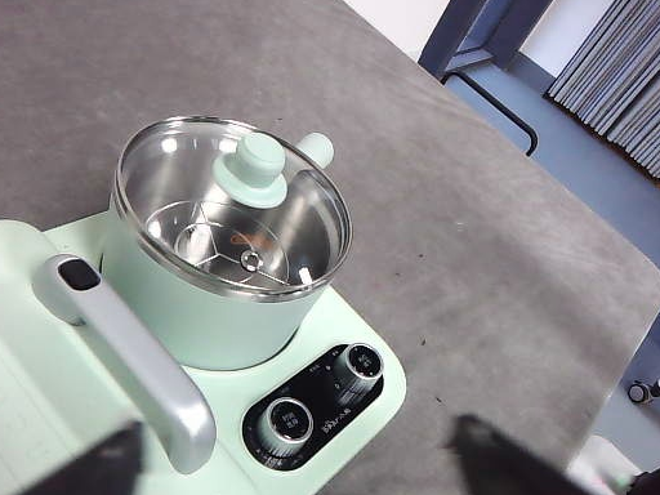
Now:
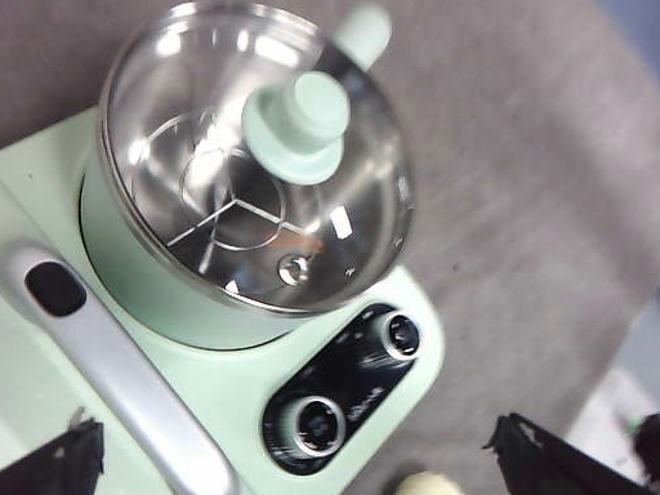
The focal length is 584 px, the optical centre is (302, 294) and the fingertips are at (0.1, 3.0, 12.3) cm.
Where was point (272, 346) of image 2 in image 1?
[255, 368]
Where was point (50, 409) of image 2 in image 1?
[71, 378]
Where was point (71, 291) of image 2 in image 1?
[90, 276]
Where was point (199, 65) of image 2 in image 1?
[187, 164]
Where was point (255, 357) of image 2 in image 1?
[241, 376]
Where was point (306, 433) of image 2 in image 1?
[280, 425]
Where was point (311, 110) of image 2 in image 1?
[257, 150]
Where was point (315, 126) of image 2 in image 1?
[261, 161]
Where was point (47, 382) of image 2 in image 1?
[70, 359]
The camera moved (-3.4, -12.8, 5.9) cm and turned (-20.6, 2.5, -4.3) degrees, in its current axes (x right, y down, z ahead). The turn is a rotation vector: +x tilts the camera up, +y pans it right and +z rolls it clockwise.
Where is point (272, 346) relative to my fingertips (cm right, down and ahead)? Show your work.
Match in image 1: (255, 368)
Lens distortion: small
Corrected for the turn = (255, 368) rotated by (20.6, -2.5, 4.3) degrees = (230, 150)
Shift in y = 150 - 346 = -196 px
Pixels from centre = 150 - 294 = -144 px
Depth = (focal length * move down - pixels from centre * move ahead) / shift = (584 * (-12.8) - (-144) * 5.9) / (-196) = (-7475.2 - (-849.6)) / (-196) = -6625.6 / (-196) = 33.8 cm
Right of the camera = (x - centre x) * depth / focal length = (272 - 302) * 33.8 / 584 = -1.7 cm
Down from the camera = (y - centre y) * depth / focal length = (346 - 294) * 33.8 / 584 = 3.0 cm
Offset = (right, down, depth) - fingertips = (-1.7, 3.0, 33.8) - (0.1, 3.0, 12.3) = (-1.8, 0.0, 21.5) cm
Between the fingers? no
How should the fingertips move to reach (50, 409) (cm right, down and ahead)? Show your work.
Match in image 1: (71, 378)
Lens distortion: small
Corrected for the turn = (71, 378) rotated by (20.6, -2.5, 4.3) degrees = (38, 146)
Shift in y = 146 - 409 = -263 px
Pixels from centre = 146 - 294 = -148 px
Depth = (focal length * move down - pixels from centre * move ahead) / shift = (584 * (-12.8) - (-148) * 5.9) / (-263) = (-7475.2 - (-873.2)) / (-263) = -6602 / (-263) = 25.1 cm
Right of the camera = (x - centre x) * depth / focal length = (50 - 302) * 25.1 / 584 = -10.8 cm
Down from the camera = (y - centre y) * depth / focal length = (409 - 294) * 25.1 / 584 = 4.9 cm
Offset = (right, down, depth) - fingertips = (-10.8, 4.9, 25.1) - (0.1, 3.0, 12.3) = (-10.9, 1.9, 12.8) cm
Between the fingers? no
